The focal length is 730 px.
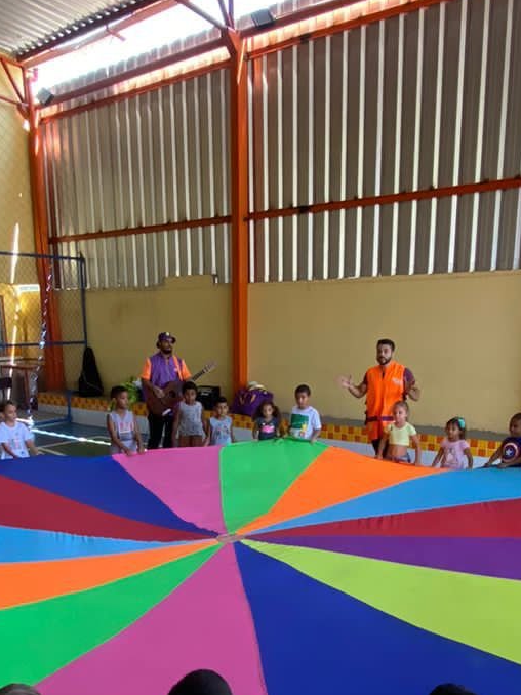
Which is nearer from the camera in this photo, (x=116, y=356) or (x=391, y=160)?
(x=391, y=160)

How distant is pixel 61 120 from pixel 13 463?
31.5 feet

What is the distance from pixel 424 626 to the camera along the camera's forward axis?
2649 millimetres

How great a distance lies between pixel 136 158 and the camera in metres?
11.9

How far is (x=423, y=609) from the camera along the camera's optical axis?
2.79 m

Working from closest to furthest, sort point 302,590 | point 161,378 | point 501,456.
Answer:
point 302,590 → point 501,456 → point 161,378

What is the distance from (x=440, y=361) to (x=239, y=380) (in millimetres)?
3048

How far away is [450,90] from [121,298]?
588 cm

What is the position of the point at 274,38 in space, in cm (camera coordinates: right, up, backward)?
(14, 380, -1028)

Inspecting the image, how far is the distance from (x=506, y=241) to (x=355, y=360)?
7.33 feet

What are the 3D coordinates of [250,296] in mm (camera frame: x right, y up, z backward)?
(-160, 612, -10534)

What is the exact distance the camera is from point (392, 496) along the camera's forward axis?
4.17m

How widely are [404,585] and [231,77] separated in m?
8.82

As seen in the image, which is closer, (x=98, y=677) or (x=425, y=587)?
(x=98, y=677)

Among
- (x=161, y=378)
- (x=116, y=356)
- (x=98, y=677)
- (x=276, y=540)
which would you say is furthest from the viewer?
(x=116, y=356)

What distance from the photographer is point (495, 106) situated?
8.50m

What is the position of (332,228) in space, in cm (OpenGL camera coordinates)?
(89, 140, -976)

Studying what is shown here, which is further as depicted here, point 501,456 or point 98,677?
point 501,456

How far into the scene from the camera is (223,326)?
10.9 meters

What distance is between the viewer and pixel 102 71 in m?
12.5

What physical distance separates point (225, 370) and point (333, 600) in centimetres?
812

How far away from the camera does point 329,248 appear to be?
979 centimetres

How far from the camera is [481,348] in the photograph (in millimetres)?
8475
